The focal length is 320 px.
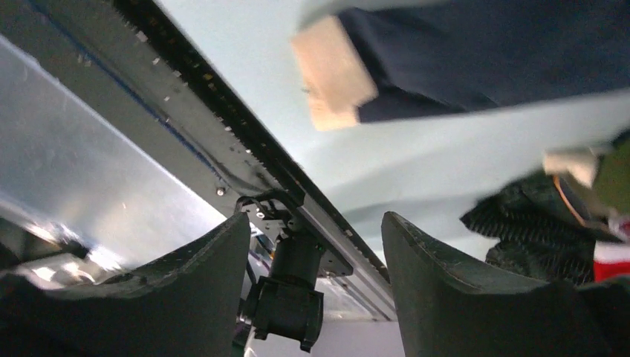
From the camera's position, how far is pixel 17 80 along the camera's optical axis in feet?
1.03

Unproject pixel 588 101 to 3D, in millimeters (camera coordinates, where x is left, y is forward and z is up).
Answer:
(-198, 232, 58)

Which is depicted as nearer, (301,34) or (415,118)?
(301,34)

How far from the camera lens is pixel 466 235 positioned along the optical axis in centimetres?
37.9

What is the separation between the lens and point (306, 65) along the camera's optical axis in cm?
22.8

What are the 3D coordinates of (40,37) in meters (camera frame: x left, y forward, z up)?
(0.237, 0.271, 0.122)

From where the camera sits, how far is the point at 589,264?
30.9cm

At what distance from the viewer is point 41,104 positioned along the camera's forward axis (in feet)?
1.10

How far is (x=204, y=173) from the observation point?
1.224 ft

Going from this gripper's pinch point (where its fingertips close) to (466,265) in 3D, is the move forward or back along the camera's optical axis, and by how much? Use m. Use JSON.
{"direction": "back", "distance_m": 0.067}

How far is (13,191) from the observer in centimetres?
49.9

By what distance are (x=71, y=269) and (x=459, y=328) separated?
85.3cm

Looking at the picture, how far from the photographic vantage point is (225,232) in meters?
0.11

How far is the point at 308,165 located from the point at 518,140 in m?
0.19

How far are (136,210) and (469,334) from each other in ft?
1.67

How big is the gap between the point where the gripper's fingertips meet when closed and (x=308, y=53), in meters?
0.13

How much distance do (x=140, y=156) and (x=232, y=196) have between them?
0.381ft

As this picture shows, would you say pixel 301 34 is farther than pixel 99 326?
Yes

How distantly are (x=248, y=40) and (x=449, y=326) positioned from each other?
0.24 meters

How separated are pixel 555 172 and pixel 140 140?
406mm

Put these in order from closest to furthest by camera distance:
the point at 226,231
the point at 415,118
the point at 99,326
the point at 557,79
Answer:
the point at 99,326
the point at 226,231
the point at 557,79
the point at 415,118

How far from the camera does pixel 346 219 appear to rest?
39.9 cm

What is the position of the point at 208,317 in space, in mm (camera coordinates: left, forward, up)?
(31, 90, -39)

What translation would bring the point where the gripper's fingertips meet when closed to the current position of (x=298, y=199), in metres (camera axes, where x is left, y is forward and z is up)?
(0.023, 0.242, -0.007)

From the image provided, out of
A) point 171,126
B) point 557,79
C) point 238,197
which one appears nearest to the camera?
point 557,79

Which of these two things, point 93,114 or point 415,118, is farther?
point 93,114

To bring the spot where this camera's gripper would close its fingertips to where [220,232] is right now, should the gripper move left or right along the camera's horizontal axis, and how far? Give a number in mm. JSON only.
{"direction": "left", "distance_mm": 34}
